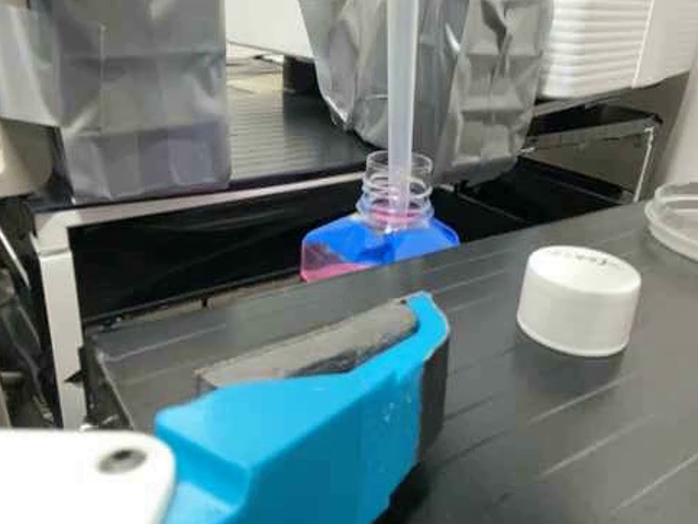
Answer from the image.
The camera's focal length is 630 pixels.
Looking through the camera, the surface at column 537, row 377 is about 207 mm away.
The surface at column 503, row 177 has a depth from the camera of 802 mm.
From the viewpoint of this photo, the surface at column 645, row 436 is 184 mm away.
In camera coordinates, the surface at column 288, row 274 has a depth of 507 mm.
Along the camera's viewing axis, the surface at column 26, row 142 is 307 mm out.
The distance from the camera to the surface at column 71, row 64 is 291 mm.
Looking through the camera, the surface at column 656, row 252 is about 308 mm away.
